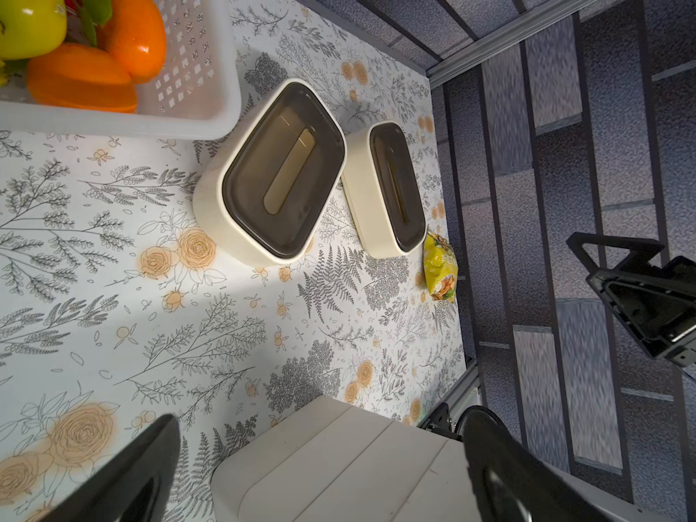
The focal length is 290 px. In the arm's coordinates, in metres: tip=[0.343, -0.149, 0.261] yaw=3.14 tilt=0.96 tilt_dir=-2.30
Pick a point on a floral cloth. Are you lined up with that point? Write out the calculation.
Floral cloth: at (80, 319)
Spot straight below the gripper: (137, 358)
Offset right in the picture ~ -0.044 m
Offset up in the picture ~ 0.032 m
Picture right, in the arm's axes = (cos(yaw), sin(yaw)) = (cos(3.14), sin(3.14)) = (-1.000, 0.002)
Picture up, in the arm's axes = (-sin(yaw), cos(yaw)) = (-0.002, -1.000)
Move = offset right * picture right + offset up * picture up = -0.044 * (-1.000, 0.002) + 0.032 * (-0.002, -1.000) = (0.044, -0.032) m
New position = tip + move = (0.343, -0.149) + (0.044, -0.032) = (0.387, -0.181) m
Distance to move = sqrt(0.044**2 + (-0.032)**2) = 0.054 m
Lined up (within 0.02 m)? 0.054 >= 0.02, so no
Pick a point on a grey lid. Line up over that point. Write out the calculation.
Grey lid: at (283, 172)
Spot straight below the gripper: (137, 358)
Offset right in the picture ~ 0.107 m
Offset up in the picture ~ 0.177 m
Picture right, in the arm's axes = (cos(yaw), sin(yaw)) = (cos(3.14), sin(3.14)) = (-1.000, 0.002)
Picture up, in the arm's axes = (-sin(yaw), cos(yaw)) = (-0.002, -1.000)
Move = offset right * picture right + offset up * picture up = 0.107 * (-1.000, 0.002) + 0.177 * (-0.002, -1.000) = (-0.107, -0.177) m
New position = tip + move = (0.343, -0.149) + (-0.107, -0.177) = (0.236, -0.326) m
Distance to move = sqrt((-0.107)**2 + (-0.177)**2) = 0.207 m
Lined up already (within 0.02 m)? 0.207 >= 0.02, so no
